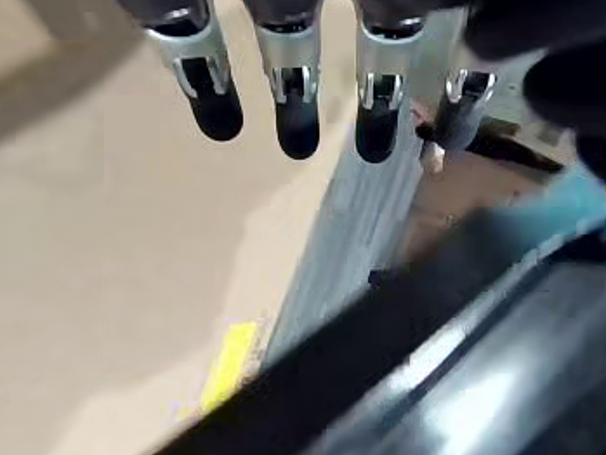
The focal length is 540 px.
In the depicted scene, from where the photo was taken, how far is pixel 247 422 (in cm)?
9.4

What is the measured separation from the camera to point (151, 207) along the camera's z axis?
27.4cm

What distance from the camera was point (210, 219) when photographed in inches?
12.57

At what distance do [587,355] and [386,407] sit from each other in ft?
0.37

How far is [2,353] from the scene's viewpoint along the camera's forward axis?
0.23 metres

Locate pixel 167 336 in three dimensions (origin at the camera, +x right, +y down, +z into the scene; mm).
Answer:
(-81, 65, 328)

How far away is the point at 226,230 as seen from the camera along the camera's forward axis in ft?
1.11

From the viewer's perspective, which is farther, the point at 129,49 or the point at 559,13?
the point at 129,49

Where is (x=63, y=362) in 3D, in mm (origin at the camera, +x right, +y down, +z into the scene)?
(-113, 64, 263)

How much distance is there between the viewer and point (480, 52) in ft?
0.25

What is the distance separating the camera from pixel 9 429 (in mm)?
250

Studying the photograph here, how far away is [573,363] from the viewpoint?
0.561ft

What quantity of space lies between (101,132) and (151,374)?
0.16 meters

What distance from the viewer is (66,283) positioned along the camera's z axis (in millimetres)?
248

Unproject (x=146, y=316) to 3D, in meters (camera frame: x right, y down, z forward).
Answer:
(-0.086, 0.050, 0.304)

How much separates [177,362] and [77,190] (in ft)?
0.50

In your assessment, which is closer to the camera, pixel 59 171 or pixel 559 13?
pixel 559 13

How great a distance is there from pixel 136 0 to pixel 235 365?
1.173ft

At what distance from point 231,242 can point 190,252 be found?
0.04 metres

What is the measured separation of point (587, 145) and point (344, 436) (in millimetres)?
61
